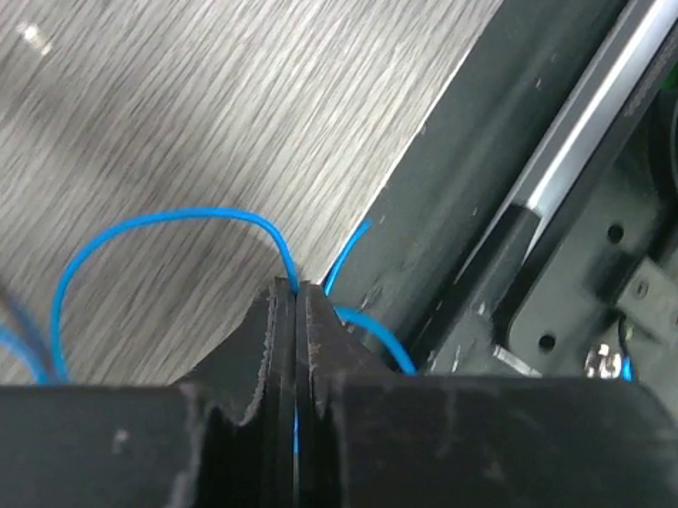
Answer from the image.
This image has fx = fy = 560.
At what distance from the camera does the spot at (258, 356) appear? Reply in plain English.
9.2 cm.

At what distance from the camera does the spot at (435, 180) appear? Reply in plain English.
17.2 cm.

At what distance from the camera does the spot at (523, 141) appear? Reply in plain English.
18.3 cm.

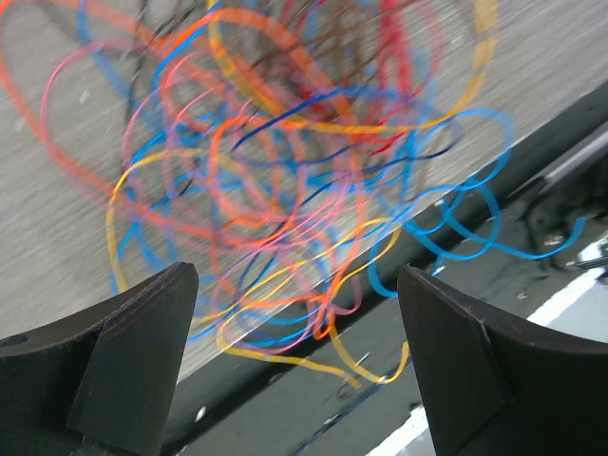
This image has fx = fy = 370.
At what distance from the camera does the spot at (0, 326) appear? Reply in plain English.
20.3 cm.

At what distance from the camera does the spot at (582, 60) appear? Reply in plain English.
32.1 cm.

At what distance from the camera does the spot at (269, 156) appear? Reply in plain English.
23.9 cm.

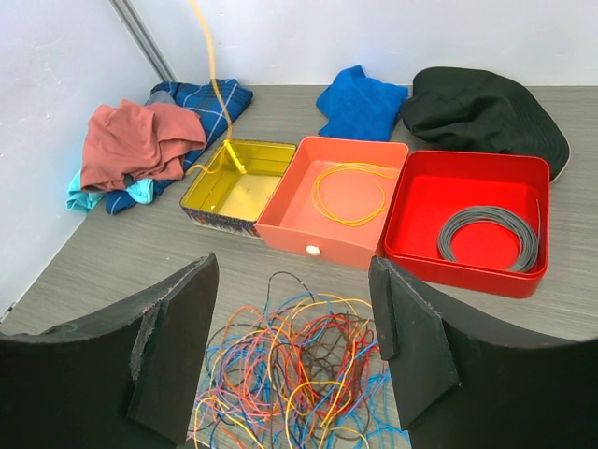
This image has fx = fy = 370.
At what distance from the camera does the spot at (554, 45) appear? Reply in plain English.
57.5 cm.

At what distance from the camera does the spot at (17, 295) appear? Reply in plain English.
74.6 cm.

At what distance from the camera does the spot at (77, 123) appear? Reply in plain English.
79.2 cm.

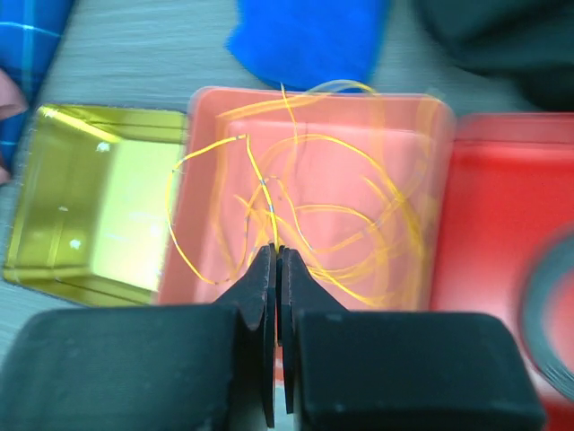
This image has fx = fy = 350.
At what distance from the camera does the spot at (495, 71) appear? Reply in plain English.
21.1 cm.

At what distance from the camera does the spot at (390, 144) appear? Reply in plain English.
28.0 cm.

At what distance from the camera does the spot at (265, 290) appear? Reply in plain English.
9.5 cm.

